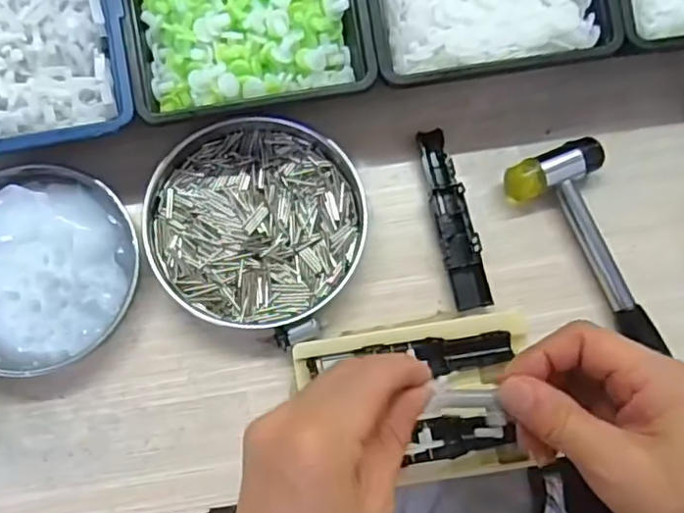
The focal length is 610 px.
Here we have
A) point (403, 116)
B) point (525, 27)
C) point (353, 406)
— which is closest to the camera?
point (353, 406)

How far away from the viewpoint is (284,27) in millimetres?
378

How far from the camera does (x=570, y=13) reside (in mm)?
398

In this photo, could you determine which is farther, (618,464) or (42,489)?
(42,489)

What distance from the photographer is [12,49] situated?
1.185 ft

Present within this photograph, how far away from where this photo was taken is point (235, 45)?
14.96 inches

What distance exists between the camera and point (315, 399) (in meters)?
0.249

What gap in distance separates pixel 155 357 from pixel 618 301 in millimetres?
290

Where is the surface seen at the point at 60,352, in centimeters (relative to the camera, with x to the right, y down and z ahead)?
(-16.8, 5.7, 34.3)

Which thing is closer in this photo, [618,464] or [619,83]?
[618,464]

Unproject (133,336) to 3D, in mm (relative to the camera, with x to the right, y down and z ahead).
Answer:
(-135, 52, 376)

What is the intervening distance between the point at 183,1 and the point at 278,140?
0.099 m

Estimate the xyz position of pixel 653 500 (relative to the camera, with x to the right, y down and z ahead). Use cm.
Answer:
(12.8, 10.2, 26.5)

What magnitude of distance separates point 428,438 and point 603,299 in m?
0.143

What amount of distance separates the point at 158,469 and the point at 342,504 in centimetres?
16.2

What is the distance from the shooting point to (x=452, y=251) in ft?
1.327

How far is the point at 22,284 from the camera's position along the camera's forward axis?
0.348m

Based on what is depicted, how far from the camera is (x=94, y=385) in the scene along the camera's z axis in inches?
14.27

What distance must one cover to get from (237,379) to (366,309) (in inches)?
3.66

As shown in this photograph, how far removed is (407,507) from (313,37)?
13.35 inches

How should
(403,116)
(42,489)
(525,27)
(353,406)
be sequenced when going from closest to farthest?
(353,406)
(42,489)
(525,27)
(403,116)

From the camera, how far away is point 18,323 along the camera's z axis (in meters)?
0.346

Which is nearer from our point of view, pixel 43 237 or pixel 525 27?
pixel 43 237
